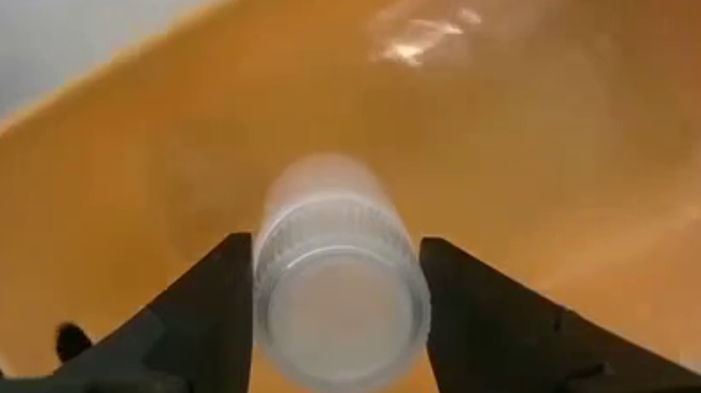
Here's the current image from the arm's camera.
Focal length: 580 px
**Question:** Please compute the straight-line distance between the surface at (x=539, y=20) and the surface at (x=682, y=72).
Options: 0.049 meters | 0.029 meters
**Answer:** 0.049 meters

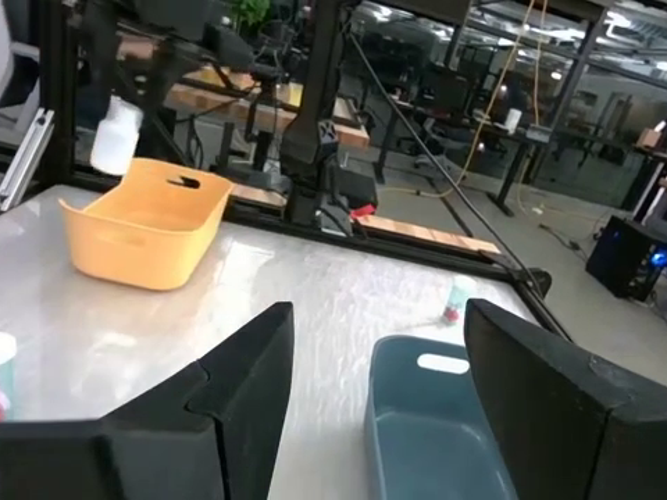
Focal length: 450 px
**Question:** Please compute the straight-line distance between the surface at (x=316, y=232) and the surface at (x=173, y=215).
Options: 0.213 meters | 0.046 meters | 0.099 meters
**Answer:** 0.213 meters

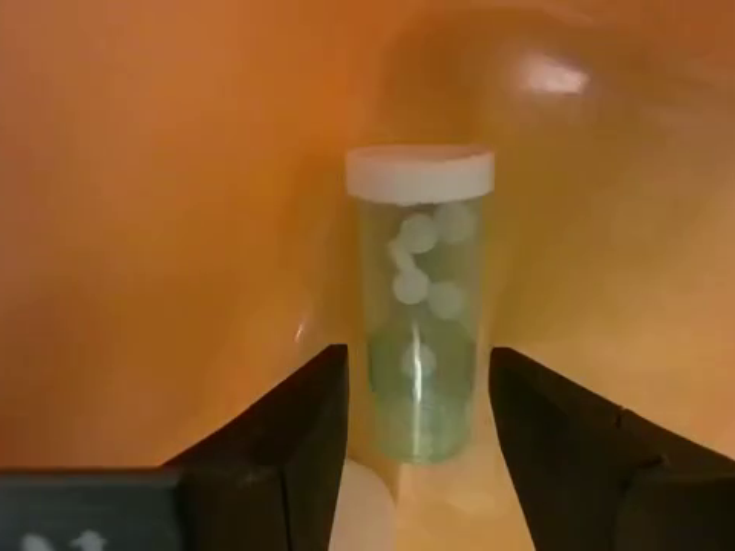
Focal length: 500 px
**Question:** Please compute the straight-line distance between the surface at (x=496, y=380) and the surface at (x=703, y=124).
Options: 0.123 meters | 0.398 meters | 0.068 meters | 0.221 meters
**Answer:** 0.068 meters

